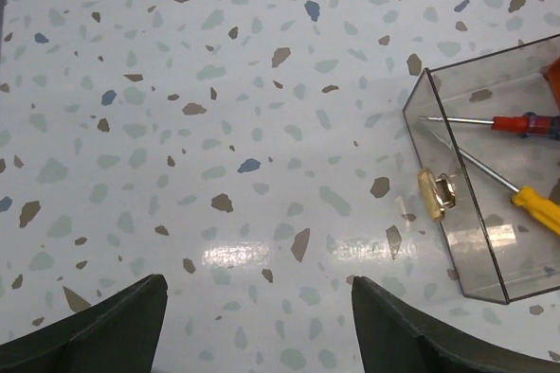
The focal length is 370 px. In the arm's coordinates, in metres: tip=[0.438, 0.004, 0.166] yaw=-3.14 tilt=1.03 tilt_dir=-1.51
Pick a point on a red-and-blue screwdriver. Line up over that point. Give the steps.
Red-and-blue screwdriver: pixel (555, 128)
Going straight down, the gripper lands at: (284, 288)
Error right in the image ≈ 0.209 m
Error up in the image ≈ 0.120 m
Image right, in the arm's axes = (cos(yaw), sin(yaw)) = (cos(-3.14), sin(-3.14)) = (-1.000, -0.002)
Image up, in the arm's axes = (-sin(yaw), cos(yaw)) = (0.002, -1.000)
Move = error right * image right + error up * image up = 0.209 * (-1.000, -0.002) + 0.120 * (0.002, -1.000) = (-0.209, -0.120) m
New position = tip + move = (0.438, 0.004) + (-0.209, -0.120) = (0.229, -0.116) m
Length of the move = sqrt((-0.209)^2 + (-0.120)^2) = 0.241 m
Already lined up (within 0.02 m)? 0.241 >= 0.02, so no
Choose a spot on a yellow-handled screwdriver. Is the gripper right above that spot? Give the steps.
Yellow-handled screwdriver: pixel (541, 208)
Going straight down, the gripper lands at: (284, 288)
Error right in the image ≈ 0.191 m
Error up in the image ≈ 0.057 m
Image right, in the arm's axes = (cos(yaw), sin(yaw)) = (cos(-3.14), sin(-3.14)) = (-1.000, -0.002)
Image up, in the arm's axes = (-sin(yaw), cos(yaw)) = (0.002, -1.000)
Move = error right * image right + error up * image up = 0.191 * (-1.000, -0.002) + 0.057 * (0.002, -1.000) = (-0.191, -0.057) m
New position = tip + move = (0.438, 0.004) + (-0.191, -0.057) = (0.247, -0.053) m
Length of the move = sqrt((-0.191)^2 + (-0.057)^2) = 0.199 m
Lined up (within 0.02 m)? 0.199 >= 0.02, so no
